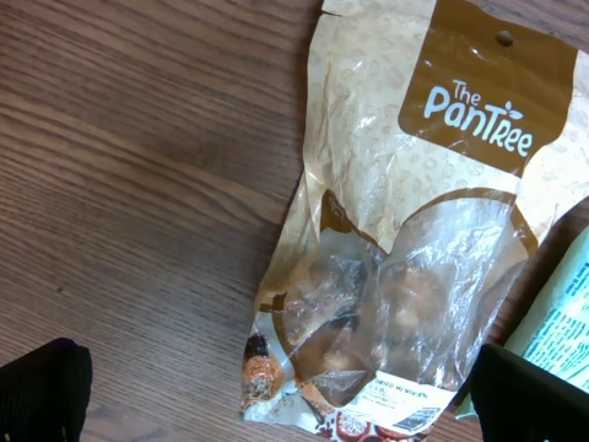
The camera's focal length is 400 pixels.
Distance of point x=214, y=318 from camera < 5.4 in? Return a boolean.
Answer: false
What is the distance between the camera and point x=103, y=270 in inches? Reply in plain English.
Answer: From the viewpoint of this photo, point x=103, y=270 is 8.7 in away.
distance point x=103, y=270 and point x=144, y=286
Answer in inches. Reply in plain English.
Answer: A string stretched from point x=103, y=270 to point x=144, y=286 would measure 1.0 in.
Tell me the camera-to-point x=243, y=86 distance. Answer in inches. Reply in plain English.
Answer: The z-distance from the camera to point x=243, y=86 is 7.8 in.
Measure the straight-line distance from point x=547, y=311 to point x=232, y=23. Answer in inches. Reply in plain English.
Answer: Straight-line distance, point x=547, y=311 to point x=232, y=23: 8.1 in.
